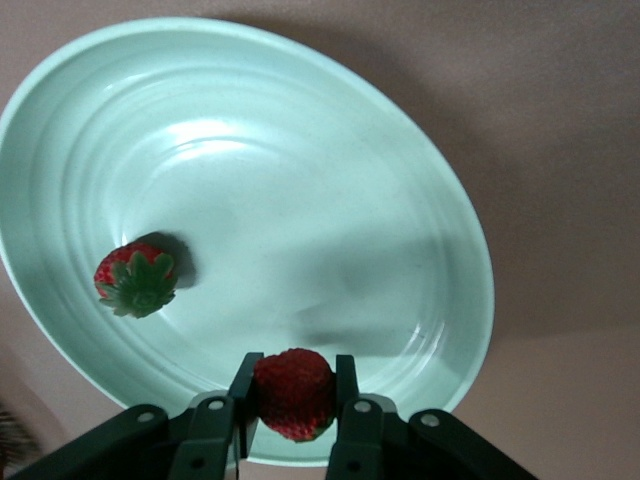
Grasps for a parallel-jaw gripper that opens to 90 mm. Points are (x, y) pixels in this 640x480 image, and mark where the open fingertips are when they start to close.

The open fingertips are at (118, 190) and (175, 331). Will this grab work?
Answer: Yes

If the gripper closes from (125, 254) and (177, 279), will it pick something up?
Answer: No

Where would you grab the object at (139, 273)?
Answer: [[103, 224], [197, 308]]

